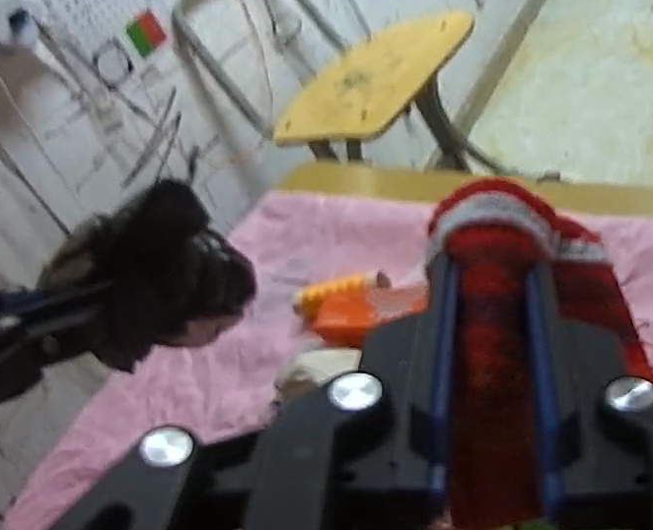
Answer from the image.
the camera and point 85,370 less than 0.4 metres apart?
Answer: No
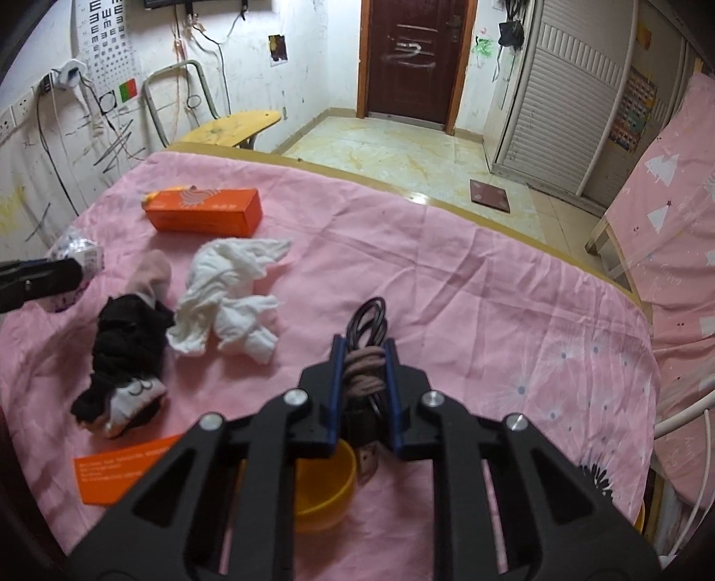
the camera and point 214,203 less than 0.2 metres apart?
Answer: Yes
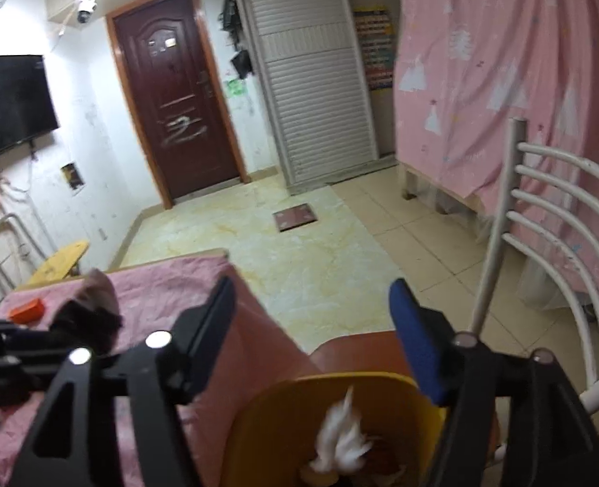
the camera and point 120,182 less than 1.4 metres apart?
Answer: No
